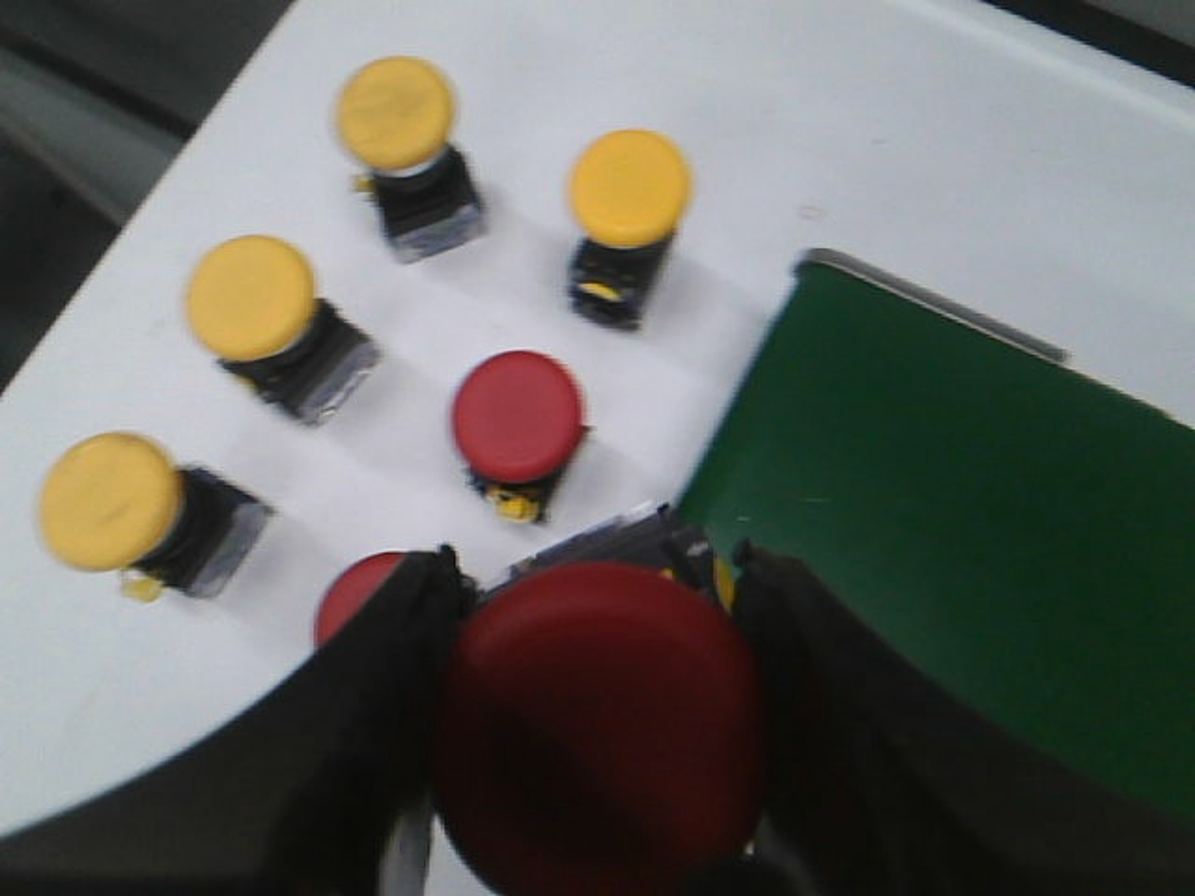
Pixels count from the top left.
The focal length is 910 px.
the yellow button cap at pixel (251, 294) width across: 4 centimeters
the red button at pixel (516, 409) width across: 4 centimeters
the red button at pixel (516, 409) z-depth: 26 centimeters
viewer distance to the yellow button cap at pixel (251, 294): 27 centimeters
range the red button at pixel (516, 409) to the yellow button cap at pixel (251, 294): 8 centimeters
